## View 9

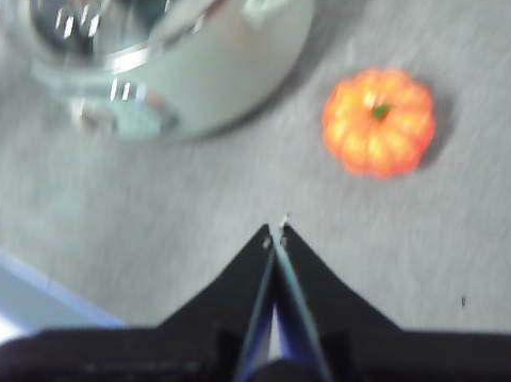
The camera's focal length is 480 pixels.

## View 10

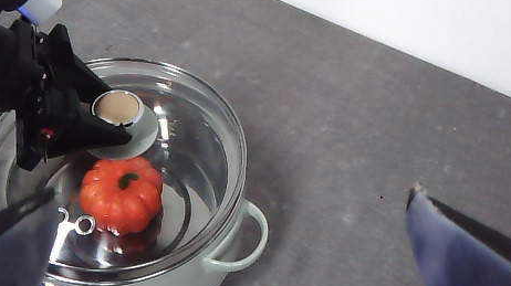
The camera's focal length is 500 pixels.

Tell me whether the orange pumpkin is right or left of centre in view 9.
right
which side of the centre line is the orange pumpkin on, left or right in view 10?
left
